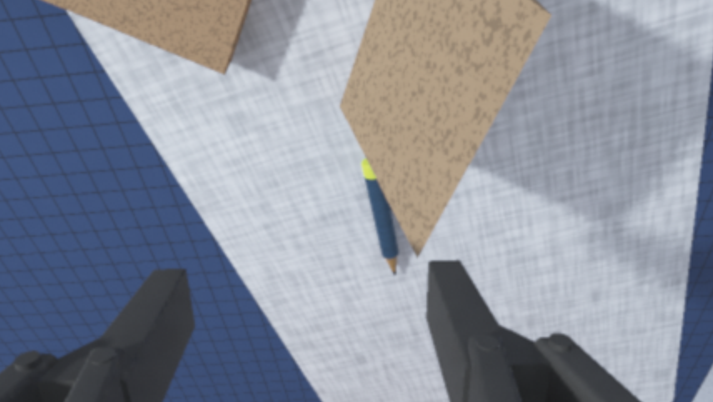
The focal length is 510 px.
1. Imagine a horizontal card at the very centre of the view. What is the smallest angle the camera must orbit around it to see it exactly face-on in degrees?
~37°
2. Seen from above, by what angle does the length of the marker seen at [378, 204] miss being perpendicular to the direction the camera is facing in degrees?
~79°
